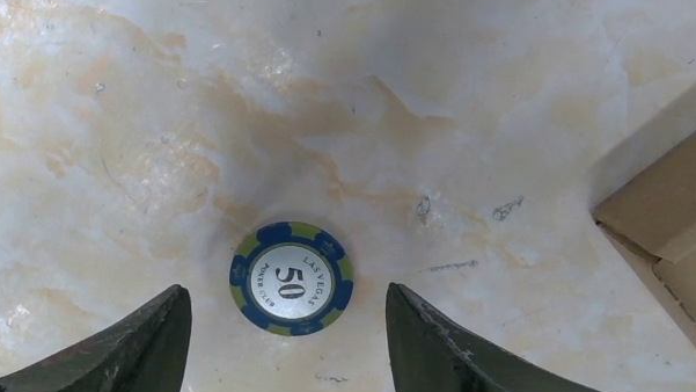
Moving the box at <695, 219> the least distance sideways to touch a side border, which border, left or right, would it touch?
right
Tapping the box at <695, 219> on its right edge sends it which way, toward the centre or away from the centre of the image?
toward the centre
